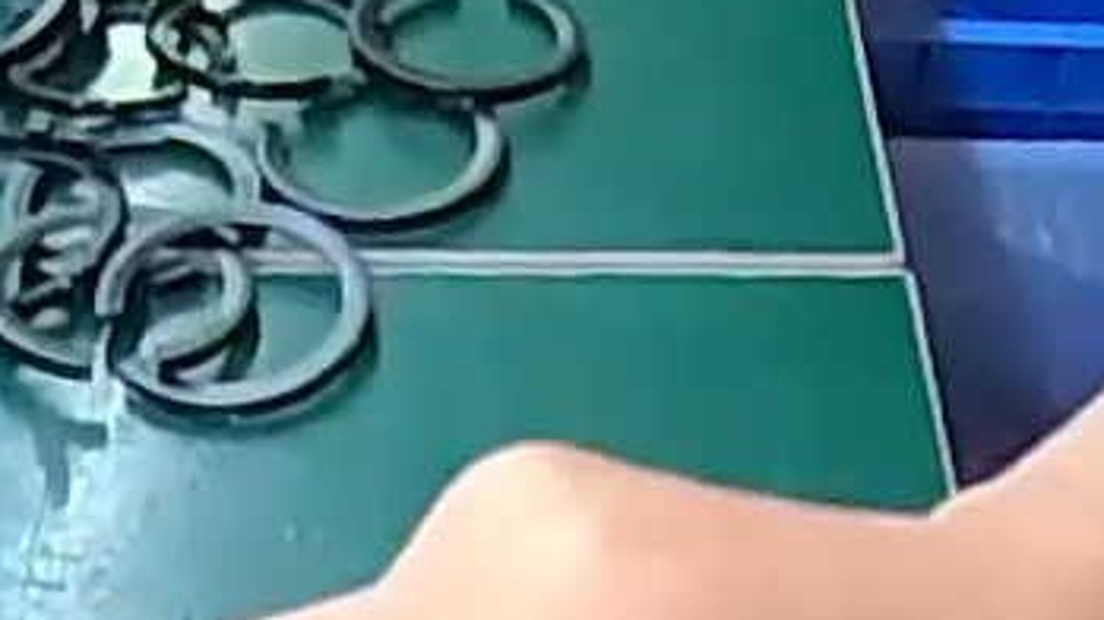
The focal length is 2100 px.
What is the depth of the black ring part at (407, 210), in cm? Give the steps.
Opposite edges: (259, 175), (510, 161)
True span ≈ 5.2 cm
Apparent span = √((510 − 259)² + (175 − 161)²) = 251 px
Distance = focal length × true span ÷ apparent span = 2100 × 5.2 ÷ 251 = 43.5 cm
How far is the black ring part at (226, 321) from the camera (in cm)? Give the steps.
Opposite edges: (99, 312), (376, 312)
True span ≈ 5.2 cm
Apparent span = 376 − 99 = 277 px
Distance = focal length × true span ÷ apparent span = 2100 × 5.2 ÷ 277 = 39.4 cm
